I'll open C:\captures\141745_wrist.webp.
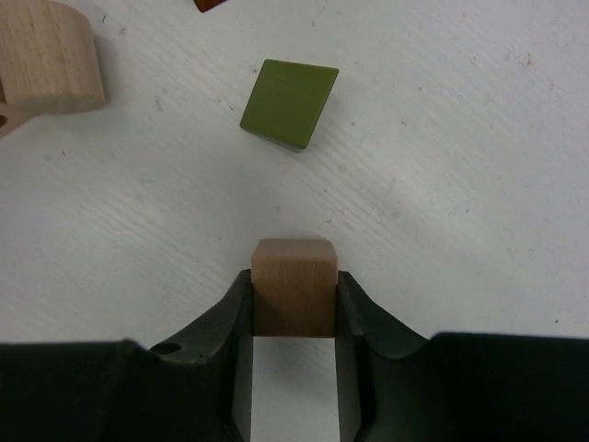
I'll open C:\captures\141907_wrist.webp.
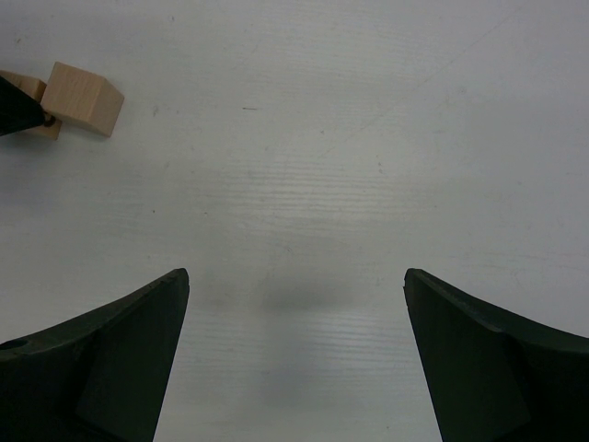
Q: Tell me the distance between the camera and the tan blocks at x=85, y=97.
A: 0.211 metres
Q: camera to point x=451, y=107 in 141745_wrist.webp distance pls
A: 0.146 metres
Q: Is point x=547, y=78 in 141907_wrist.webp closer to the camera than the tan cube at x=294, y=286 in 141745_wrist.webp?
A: No
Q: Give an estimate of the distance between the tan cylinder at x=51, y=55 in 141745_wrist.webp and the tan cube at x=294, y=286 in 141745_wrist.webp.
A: 0.111 metres
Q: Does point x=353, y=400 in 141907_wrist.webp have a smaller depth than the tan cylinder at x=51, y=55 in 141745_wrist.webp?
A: No
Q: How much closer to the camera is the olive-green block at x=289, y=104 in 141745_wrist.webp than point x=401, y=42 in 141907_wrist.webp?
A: 0.119 metres
